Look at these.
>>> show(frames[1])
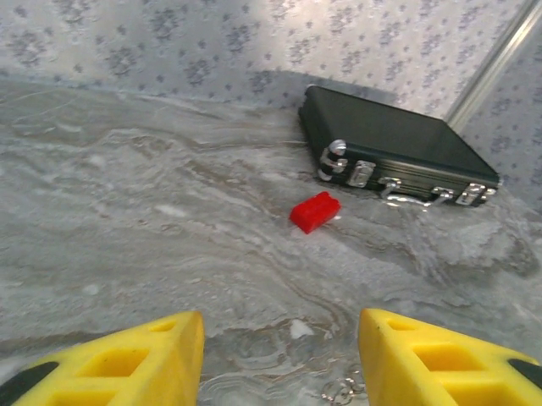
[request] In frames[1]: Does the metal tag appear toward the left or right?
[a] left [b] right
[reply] b
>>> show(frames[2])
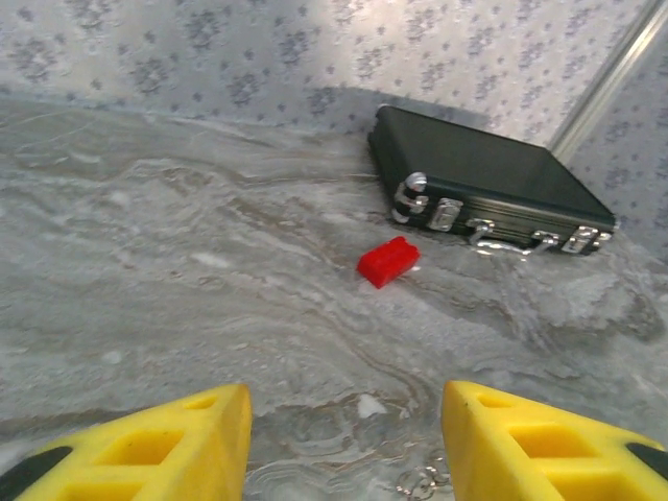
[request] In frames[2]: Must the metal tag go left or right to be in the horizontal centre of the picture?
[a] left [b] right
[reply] a
